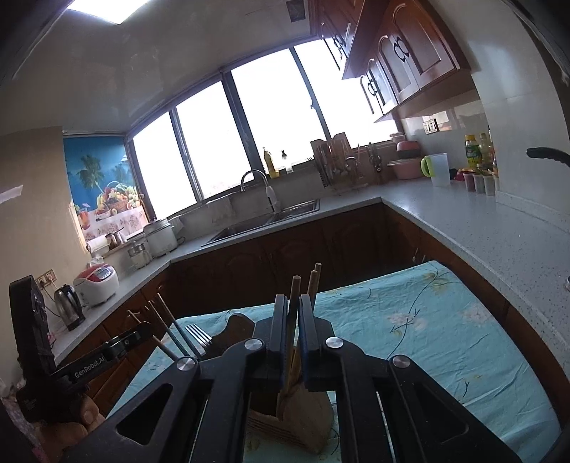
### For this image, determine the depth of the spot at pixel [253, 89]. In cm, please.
159.1 centimetres.

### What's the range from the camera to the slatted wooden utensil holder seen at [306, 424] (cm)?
15.9 centimetres.

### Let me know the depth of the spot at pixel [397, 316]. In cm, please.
36.0 centimetres.

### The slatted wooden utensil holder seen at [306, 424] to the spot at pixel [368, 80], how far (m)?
1.678 metres.

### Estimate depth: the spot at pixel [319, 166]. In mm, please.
1410 millimetres.

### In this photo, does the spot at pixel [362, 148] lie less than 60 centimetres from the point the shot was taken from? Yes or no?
No.

